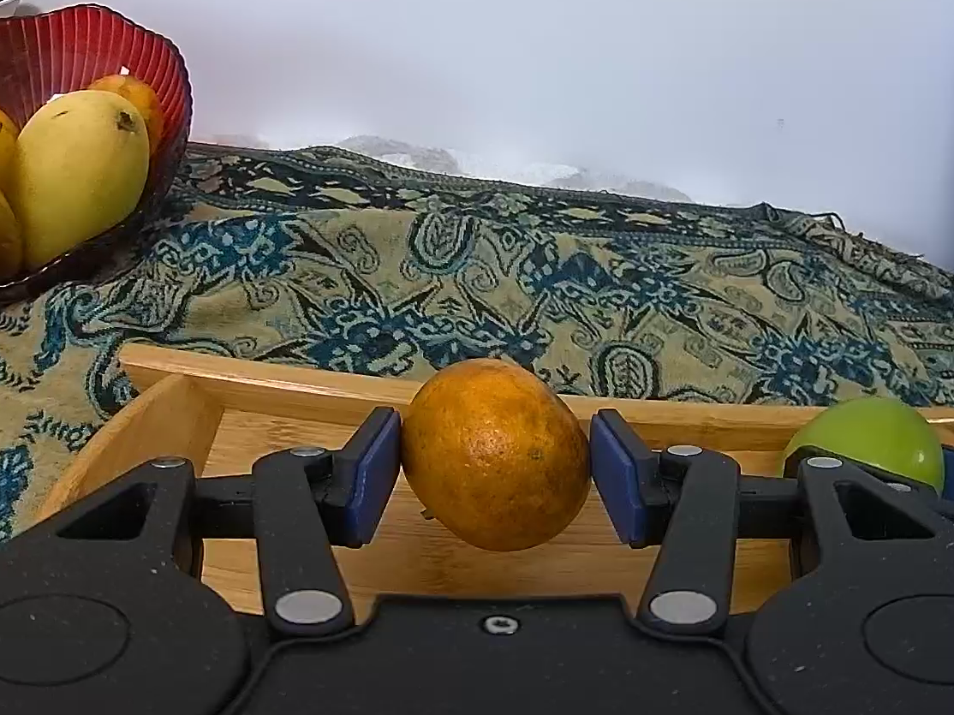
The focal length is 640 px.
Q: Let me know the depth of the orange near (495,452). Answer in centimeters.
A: 13.5 cm
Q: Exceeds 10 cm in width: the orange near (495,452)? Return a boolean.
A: false
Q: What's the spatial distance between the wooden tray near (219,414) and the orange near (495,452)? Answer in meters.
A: 0.131 m
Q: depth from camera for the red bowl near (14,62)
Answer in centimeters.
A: 33.2 cm
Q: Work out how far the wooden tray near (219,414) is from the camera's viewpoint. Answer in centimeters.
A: 21.6 cm
